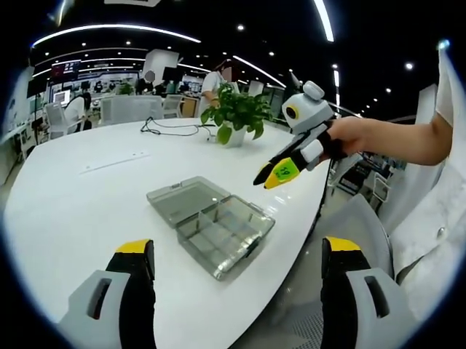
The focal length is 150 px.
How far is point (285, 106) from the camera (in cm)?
23.8
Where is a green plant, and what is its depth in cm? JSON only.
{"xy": [242, 109], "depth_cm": 65.8}
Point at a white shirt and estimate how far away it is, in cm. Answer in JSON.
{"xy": [214, 79], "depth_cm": 142.4}
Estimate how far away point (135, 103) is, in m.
0.899
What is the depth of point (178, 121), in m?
1.080
